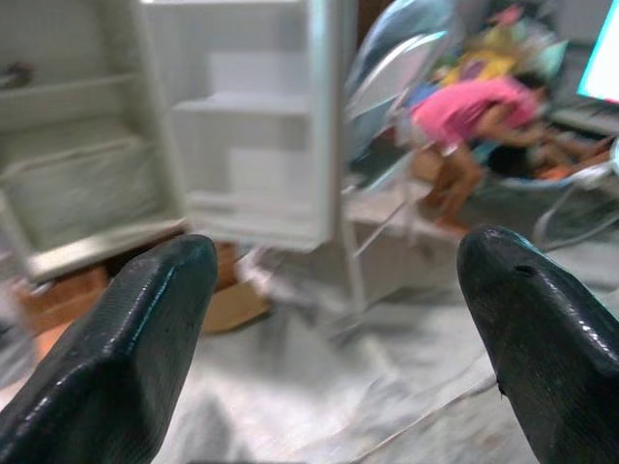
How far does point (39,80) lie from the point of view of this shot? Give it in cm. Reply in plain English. Point (39,80) is at a depth of 92.5cm.
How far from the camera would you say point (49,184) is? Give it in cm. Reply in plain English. Point (49,184) lies at roughly 92.6cm from the camera.
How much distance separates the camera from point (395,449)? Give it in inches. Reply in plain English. From the viewpoint of this photo, point (395,449) is 32.5in away.
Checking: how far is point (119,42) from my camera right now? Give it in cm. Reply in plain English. Point (119,42) is at a depth of 99.4cm.
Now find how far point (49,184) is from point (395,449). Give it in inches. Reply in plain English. Measured in 3D, the distance from point (395,449) to point (49,184) is 38.5in.
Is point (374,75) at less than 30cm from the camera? No.
